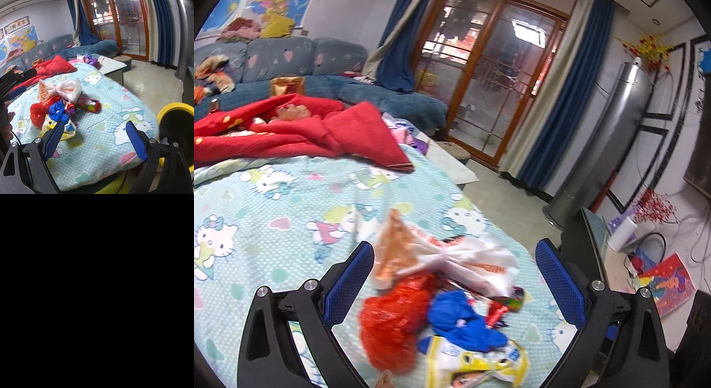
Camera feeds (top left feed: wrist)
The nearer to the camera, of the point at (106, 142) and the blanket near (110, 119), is the point at (106, 142).
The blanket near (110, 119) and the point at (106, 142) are 64 mm apart.
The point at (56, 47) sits 2323 mm from the camera.
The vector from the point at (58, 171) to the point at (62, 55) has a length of 2337 mm.
